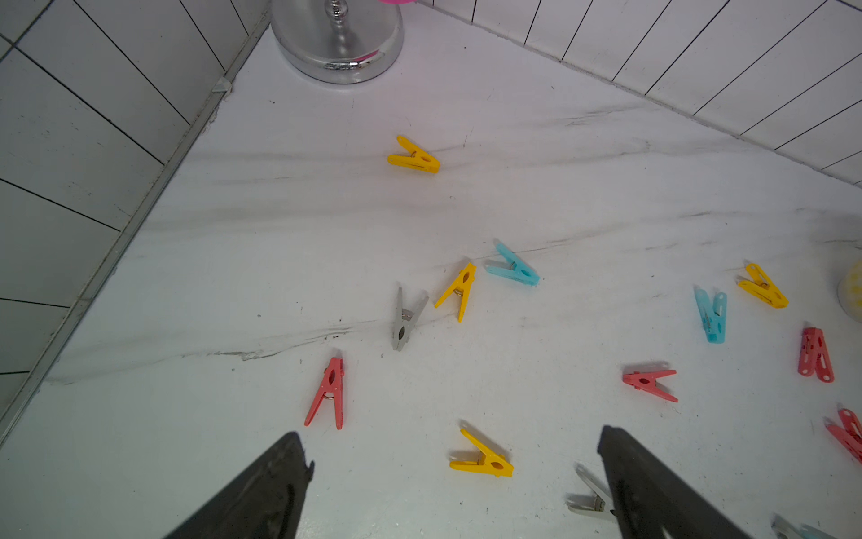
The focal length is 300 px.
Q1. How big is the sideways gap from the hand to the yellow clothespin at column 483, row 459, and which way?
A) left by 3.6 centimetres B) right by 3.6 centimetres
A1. B

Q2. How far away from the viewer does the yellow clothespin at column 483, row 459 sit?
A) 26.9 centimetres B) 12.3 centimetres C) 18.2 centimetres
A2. A

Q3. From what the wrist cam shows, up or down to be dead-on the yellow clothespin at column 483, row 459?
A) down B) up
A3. A

